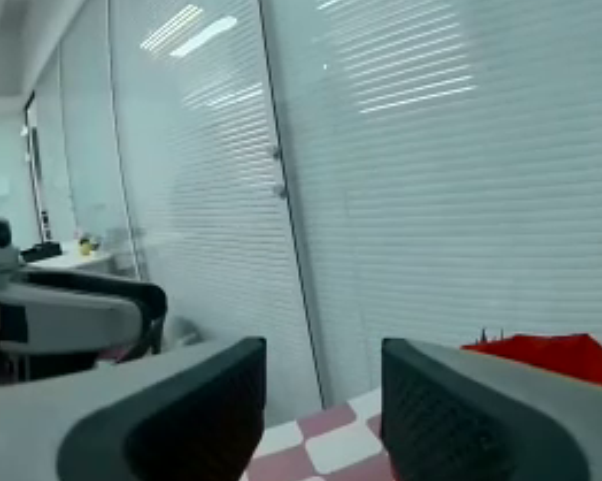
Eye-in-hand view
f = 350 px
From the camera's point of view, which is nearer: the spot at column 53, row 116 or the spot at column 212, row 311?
The spot at column 212, row 311.
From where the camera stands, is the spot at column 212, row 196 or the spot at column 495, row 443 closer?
The spot at column 495, row 443.
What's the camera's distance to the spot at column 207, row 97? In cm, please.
110 cm.
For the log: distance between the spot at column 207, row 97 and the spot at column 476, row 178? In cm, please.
90 cm.
